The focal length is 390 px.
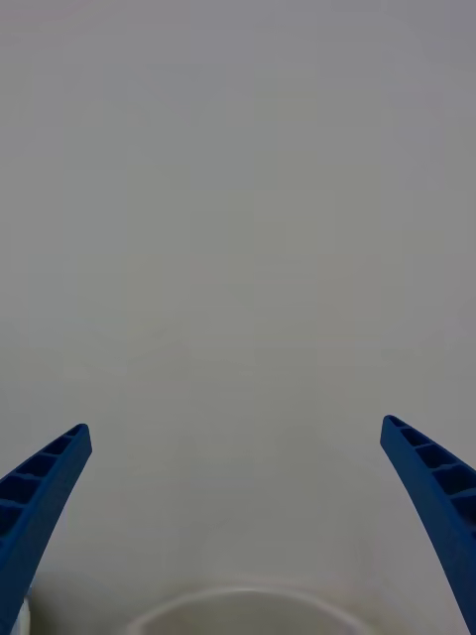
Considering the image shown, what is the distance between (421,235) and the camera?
26.8 cm

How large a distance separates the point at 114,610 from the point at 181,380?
0.593ft

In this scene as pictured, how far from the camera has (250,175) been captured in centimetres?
28.8

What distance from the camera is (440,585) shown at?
0.252 meters

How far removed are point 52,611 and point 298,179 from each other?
37.5 centimetres

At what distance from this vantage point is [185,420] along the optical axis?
0.279m

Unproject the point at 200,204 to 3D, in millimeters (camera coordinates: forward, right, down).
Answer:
(290, -27, -85)

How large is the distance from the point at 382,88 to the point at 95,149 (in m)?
0.219

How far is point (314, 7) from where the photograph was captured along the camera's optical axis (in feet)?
0.938

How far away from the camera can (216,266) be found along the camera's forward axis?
285 millimetres

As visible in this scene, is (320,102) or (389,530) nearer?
(389,530)

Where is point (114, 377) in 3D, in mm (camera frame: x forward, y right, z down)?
(288, -91, 44)

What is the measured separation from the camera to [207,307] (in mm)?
283

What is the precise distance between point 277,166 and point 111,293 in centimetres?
15.5

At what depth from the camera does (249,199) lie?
0.286 m

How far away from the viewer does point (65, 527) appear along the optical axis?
0.938 feet

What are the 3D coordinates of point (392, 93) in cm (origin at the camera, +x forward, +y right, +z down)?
(27.7, 11.2, -16.1)

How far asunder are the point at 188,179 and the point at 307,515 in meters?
0.255

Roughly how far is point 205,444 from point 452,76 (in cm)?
31.4
